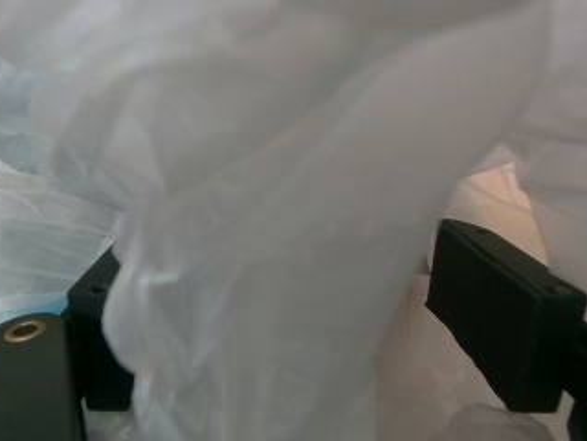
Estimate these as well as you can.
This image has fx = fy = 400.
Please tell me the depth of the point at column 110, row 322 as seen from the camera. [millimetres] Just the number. 65
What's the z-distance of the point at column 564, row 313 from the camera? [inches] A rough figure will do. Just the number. 3
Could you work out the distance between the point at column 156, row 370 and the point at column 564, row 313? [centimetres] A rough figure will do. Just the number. 7
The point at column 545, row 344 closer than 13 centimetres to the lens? Yes
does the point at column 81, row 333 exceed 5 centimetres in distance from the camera Yes
